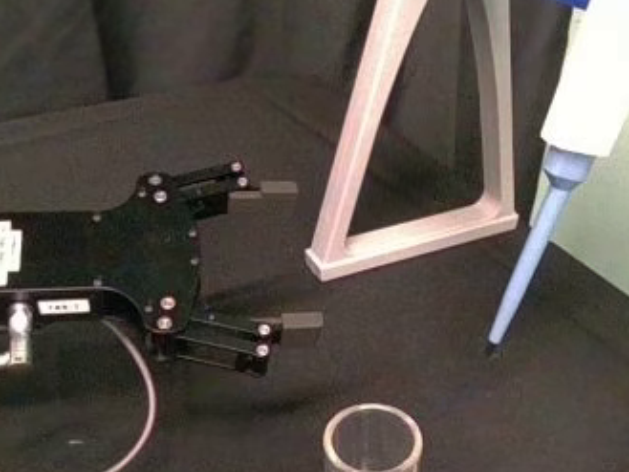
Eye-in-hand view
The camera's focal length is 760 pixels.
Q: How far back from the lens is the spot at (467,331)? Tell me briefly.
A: Roughly 47.0 centimetres.
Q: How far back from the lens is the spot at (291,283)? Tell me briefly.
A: Roughly 50.3 centimetres.
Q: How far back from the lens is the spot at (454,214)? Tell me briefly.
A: Roughly 56.3 centimetres.
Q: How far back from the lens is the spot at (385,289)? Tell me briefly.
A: Roughly 50.1 centimetres.
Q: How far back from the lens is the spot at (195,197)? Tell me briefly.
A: Roughly 36.3 centimetres.
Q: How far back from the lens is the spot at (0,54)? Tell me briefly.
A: Roughly 67.1 centimetres.
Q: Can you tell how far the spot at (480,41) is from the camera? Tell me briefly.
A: Estimated at 48.1 centimetres.
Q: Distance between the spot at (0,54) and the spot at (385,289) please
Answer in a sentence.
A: They're about 41.2 centimetres apart.
